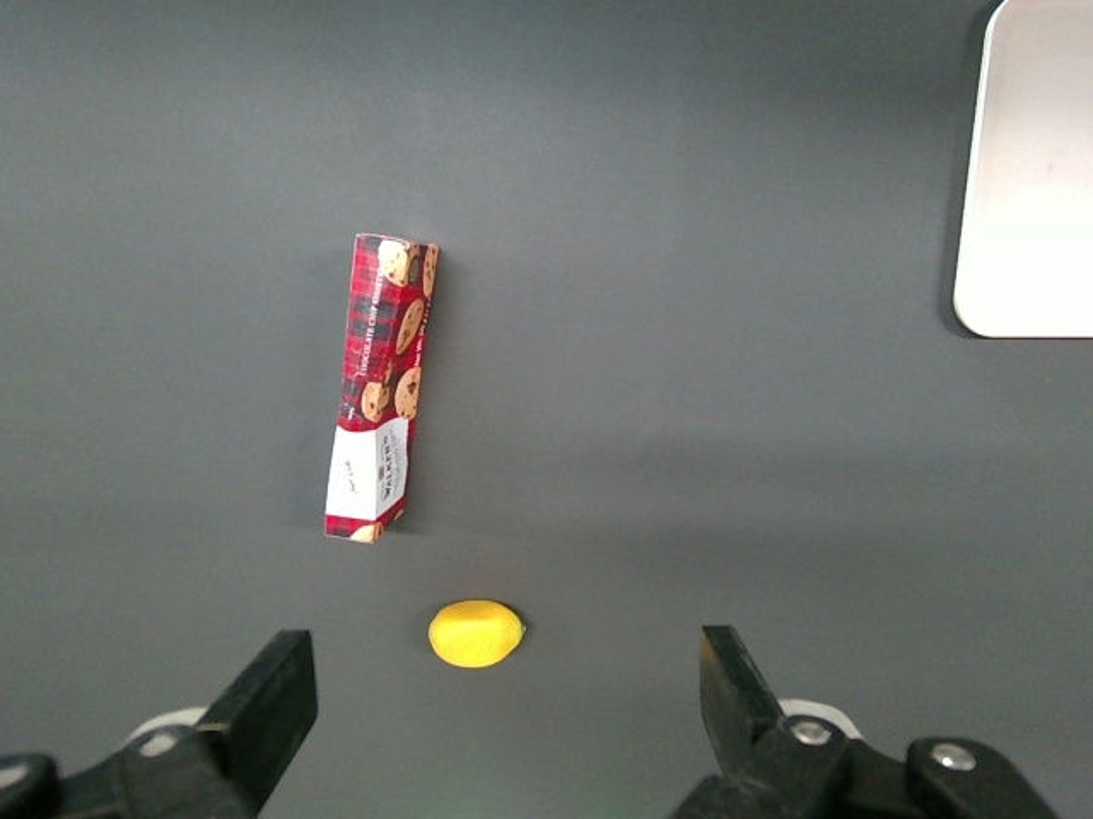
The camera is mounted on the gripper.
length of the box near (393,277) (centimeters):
22.2
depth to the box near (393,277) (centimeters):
46.1
